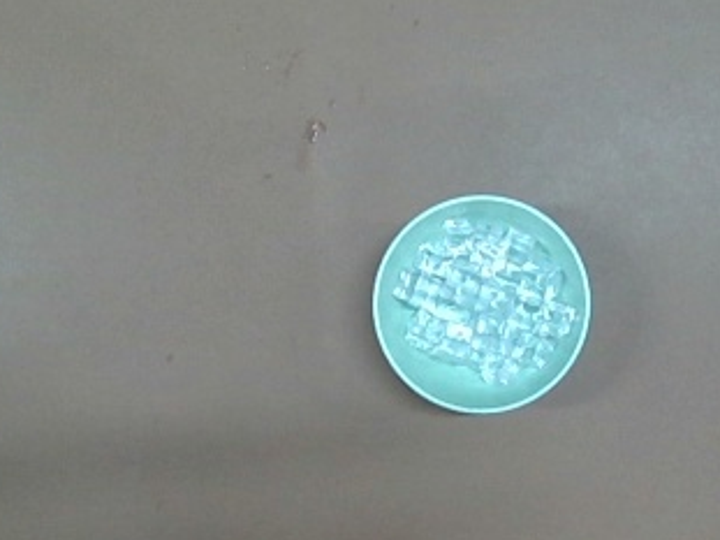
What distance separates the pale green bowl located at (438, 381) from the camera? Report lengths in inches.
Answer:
23.0 in
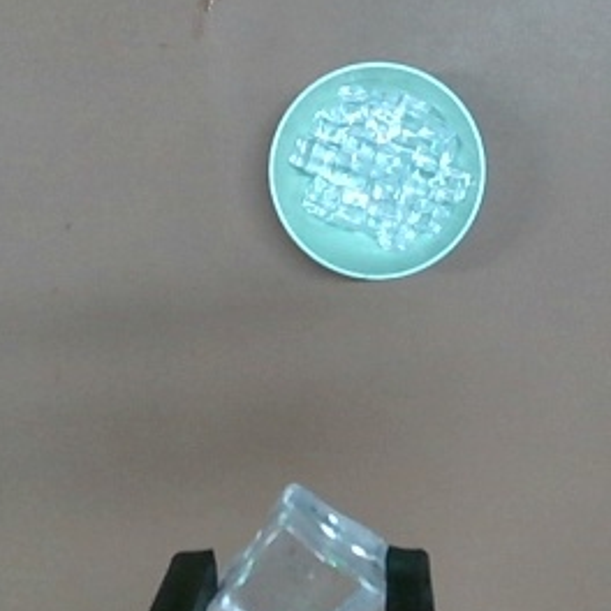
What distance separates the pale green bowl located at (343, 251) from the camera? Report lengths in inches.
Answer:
23.1 in
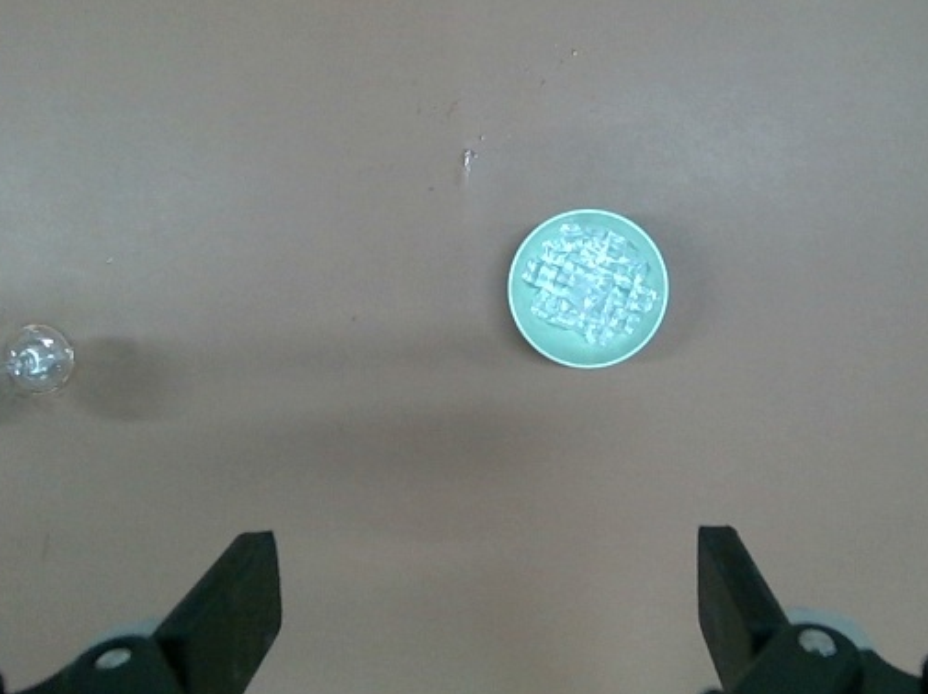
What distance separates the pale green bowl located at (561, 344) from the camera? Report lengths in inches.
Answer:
24.7 in
